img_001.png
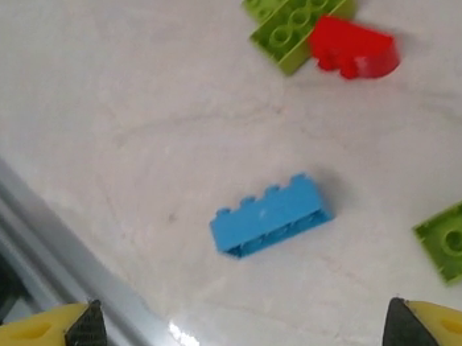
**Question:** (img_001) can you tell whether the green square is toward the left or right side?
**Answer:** right

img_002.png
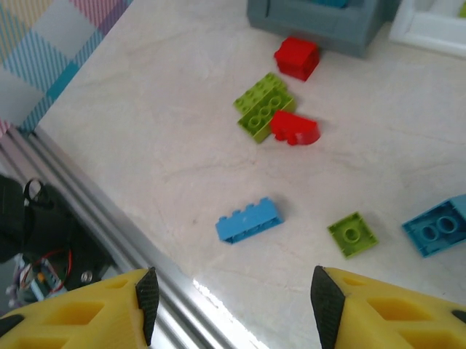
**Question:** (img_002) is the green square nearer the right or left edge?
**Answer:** right

